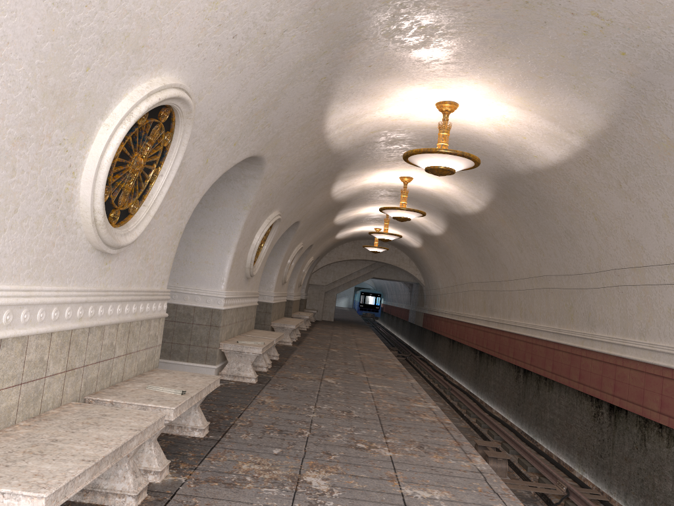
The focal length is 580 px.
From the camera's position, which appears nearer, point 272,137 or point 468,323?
point 272,137

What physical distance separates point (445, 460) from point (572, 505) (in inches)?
128

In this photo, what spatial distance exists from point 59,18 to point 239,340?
262 inches

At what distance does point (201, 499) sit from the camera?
12.0 feet

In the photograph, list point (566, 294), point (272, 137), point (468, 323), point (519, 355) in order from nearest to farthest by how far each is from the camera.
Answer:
point (272, 137), point (566, 294), point (519, 355), point (468, 323)

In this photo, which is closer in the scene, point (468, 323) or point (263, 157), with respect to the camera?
point (263, 157)

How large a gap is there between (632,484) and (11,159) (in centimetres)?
806

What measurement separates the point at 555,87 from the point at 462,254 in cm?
1087

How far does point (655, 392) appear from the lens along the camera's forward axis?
715 cm

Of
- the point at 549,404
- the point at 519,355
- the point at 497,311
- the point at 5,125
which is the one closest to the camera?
the point at 5,125

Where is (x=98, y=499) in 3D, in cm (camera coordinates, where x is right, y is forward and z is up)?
(-139, 340, -143)

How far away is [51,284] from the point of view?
10.8 ft

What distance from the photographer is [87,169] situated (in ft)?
10.8

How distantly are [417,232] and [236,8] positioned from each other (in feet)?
54.2

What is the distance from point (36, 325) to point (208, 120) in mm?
2220

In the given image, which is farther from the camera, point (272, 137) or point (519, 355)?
point (519, 355)

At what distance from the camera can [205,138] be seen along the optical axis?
4899 mm

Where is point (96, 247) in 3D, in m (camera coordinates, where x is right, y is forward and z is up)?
(-1.53, 3.70, 0.04)

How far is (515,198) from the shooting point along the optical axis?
408 inches

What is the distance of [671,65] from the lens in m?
4.97

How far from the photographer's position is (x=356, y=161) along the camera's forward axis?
10.4 metres

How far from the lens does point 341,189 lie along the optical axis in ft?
41.3

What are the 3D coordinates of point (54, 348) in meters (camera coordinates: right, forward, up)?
(-1.64, 3.39, -0.56)
